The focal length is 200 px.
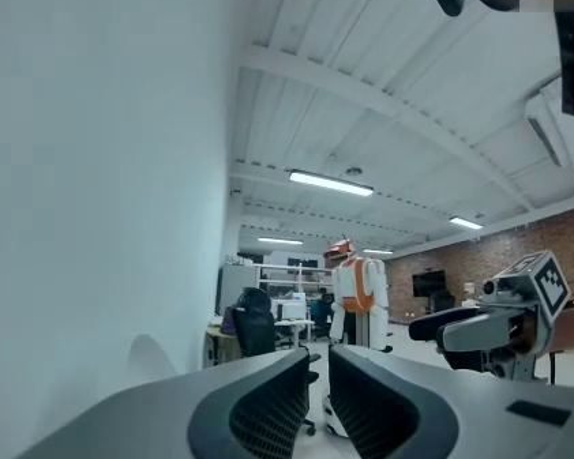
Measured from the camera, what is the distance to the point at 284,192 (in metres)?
3.828

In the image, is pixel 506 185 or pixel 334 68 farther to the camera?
pixel 506 185

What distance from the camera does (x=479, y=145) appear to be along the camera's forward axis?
6.197 feet

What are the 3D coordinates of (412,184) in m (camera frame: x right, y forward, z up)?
(2.087, 3.056, 0.800)

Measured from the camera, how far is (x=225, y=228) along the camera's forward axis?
11.677ft

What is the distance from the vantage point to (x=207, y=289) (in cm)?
193.6

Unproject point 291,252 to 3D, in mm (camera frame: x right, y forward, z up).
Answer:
(97, 5198, -585)

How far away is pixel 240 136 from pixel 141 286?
235.5 cm

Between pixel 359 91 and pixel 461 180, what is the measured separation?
8.293 ft

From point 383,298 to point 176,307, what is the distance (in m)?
1.226

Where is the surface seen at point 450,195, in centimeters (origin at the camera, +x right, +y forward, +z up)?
(306.5, 316.6, 71.2)

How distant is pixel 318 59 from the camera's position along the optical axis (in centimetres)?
145.2

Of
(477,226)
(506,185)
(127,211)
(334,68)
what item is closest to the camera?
(127,211)

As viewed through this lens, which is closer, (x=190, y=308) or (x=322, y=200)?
(x=190, y=308)

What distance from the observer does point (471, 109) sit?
1491 mm

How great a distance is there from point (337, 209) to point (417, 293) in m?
3.148

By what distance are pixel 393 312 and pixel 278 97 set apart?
20.032 feet

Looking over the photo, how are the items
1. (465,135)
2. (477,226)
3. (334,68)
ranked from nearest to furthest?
(334,68) → (465,135) → (477,226)

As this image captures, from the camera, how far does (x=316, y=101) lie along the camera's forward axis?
74.18 inches

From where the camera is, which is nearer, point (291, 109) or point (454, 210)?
point (291, 109)

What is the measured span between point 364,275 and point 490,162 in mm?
2797

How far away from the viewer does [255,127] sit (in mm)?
2305

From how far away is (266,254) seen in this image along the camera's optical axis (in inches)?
201.46
